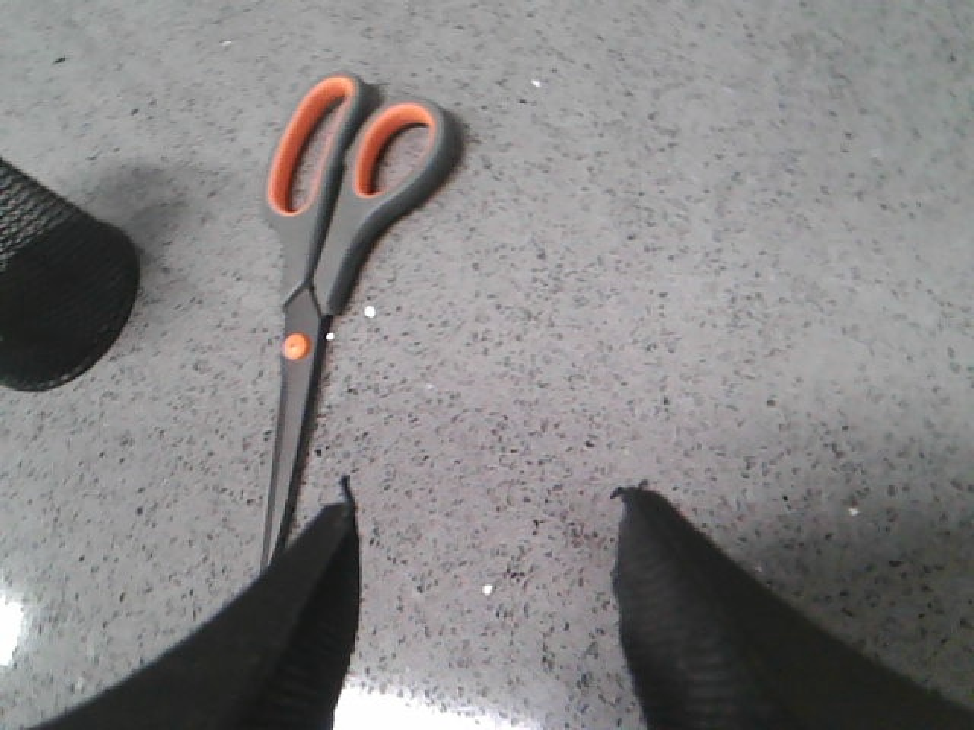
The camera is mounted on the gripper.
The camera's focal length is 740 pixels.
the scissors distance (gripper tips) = 193 mm
